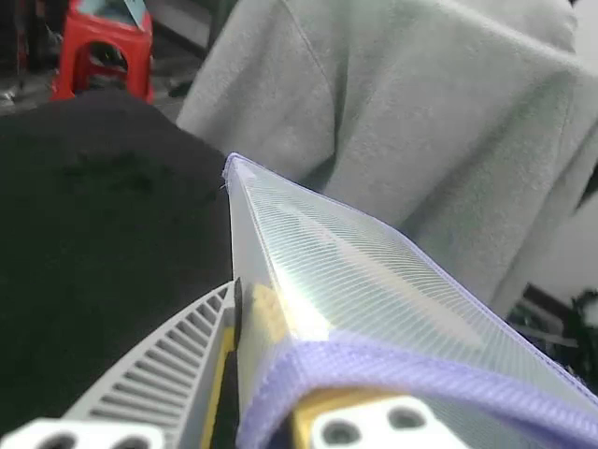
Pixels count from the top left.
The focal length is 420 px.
### depth of the spot at column 476, row 33 relative to the spot at column 99, row 359, how much more
A rough figure will do.
268 mm.

### depth of the spot at column 344, row 43 relative to the spot at column 193, row 373, how much more
A rough figure will do.
533 mm.

### depth of the spot at column 589, row 218 relative to the spot at column 130, row 371, how much more
A rough figure will do.
1282 mm.

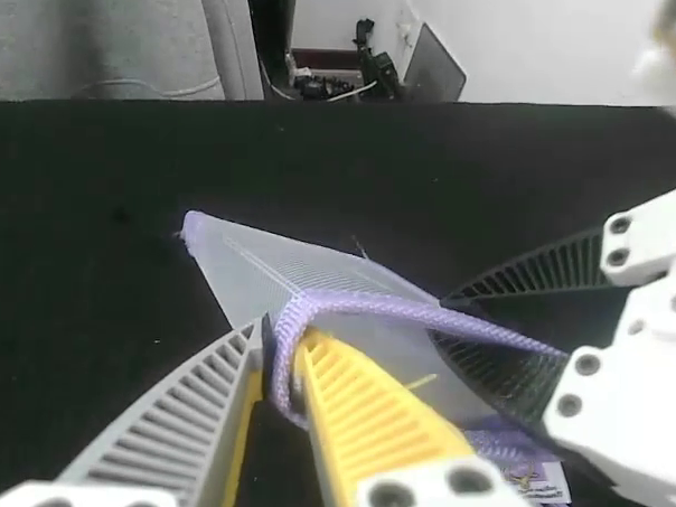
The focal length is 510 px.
### depth of the spot at column 172, row 146 relative to the spot at column 41, row 288, how much more
A rough figure will do.
88 mm.

### depth of the spot at column 611, row 188 relative to the spot at column 225, row 325, how much more
A rough figure will do.
143 mm.

